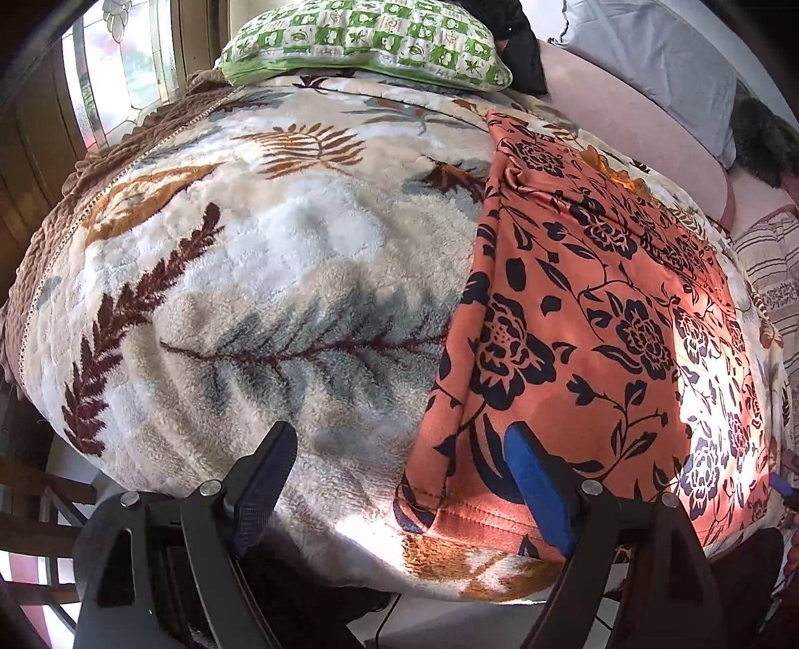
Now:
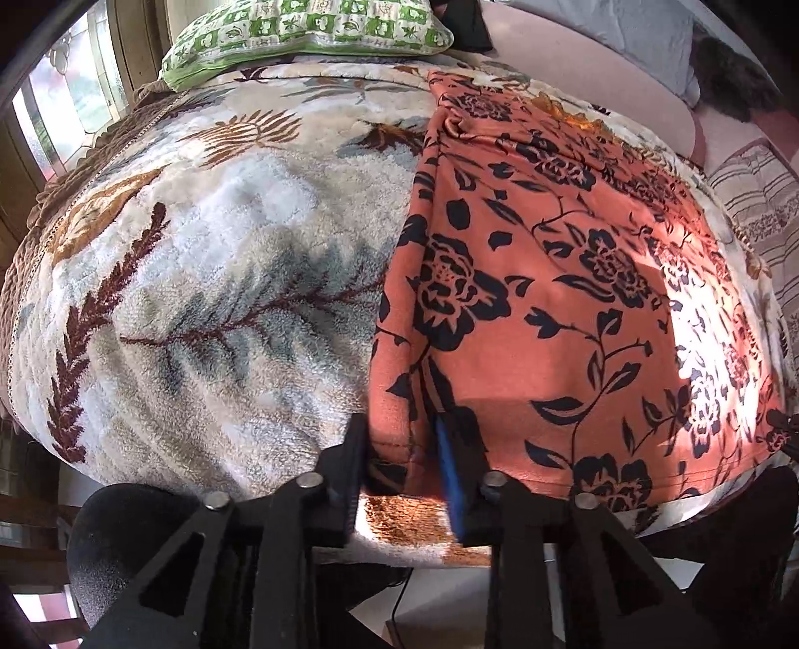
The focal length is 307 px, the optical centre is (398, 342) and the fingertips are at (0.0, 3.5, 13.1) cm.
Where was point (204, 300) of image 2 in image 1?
[260, 323]
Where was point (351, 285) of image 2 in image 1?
[416, 334]
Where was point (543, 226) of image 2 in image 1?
[587, 294]
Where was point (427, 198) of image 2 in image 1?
[490, 255]
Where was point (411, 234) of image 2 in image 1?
[474, 293]
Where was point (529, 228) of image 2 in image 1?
[576, 295]
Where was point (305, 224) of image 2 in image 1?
[373, 262]
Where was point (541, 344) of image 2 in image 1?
[577, 411]
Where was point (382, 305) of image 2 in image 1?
[443, 361]
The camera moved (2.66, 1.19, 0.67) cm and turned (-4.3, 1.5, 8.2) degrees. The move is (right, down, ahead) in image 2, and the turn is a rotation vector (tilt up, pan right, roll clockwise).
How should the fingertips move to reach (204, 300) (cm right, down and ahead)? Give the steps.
Match in image 1: (260, 323)
Lens distortion: too large to triangulate
Depth ≈ 13.7 cm
Right of the camera ≈ -10.2 cm
Down from the camera ≈ -2.2 cm
Offset = (right, down, depth) − fingertips = (-10.2, -2.2, 13.7) − (0.0, 3.5, 13.1) = (-10.2, -5.7, 0.6) cm
Between the fingers? no
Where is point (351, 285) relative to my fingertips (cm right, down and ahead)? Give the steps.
Match in image 1: (416, 334)
Lens distortion: small
With the camera's turn undone = (416, 334) rotated by (4.3, -1.5, -8.2) degrees = (405, 309)
Disparity in x = 405 − 351 = 54 px
Pixels from centre = 405 − 398 = 7 px
Depth = (focal length × move right − pixels from centre × move ahead) / disparity = (307 × 2.66 − 7 × 0.67) / 54 = (816.62 − 4.69) / 54 = 811.93 / 54 = 15.0 cm
Right of the camera = (x − centre x) × depth / focal length = (351 − 398) × 15.0 / 307 = -2.3 cm
Down from the camera = (y − centre y) × depth / focal length = (285 − 342) × 15.0 / 307 = -2.8 cm
Offset = (right, down, depth) − fingertips = (-2.3, -2.8, 15.0) − (0.0, 3.5, 13.1) = (-2.3, -6.3, 1.9) cm
Between the fingers? no
